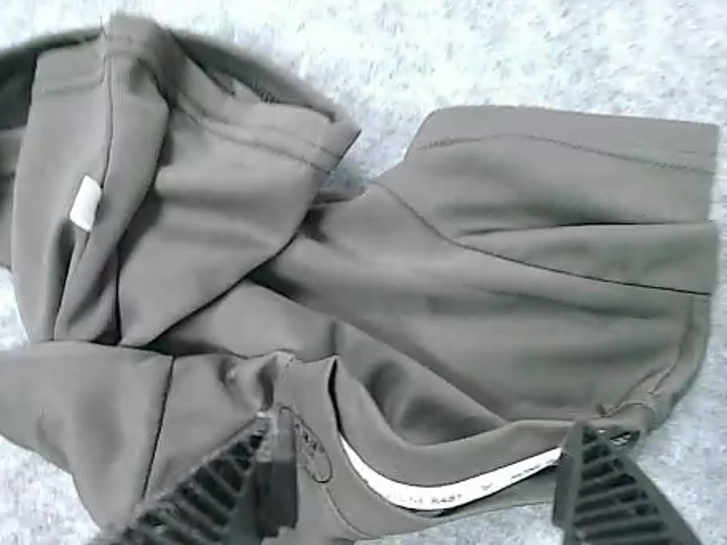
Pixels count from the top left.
How far away does pixel (359, 451) sit from the point where this was shot? Round it.
9 inches
How far back from the lens is pixel (67, 365)? Round it.
10 inches
Work out how far pixel (66, 372) is from the camera's viewpoint. Round it.
10 inches
Estimate the distance that separates pixel (66, 372) and pixel (157, 180). Round it.
3 inches
Depth of pixel (157, 180) from the viewer? Round it.
10 inches
Give me the range from the camera to pixel (724, 499). Round it.
11 inches
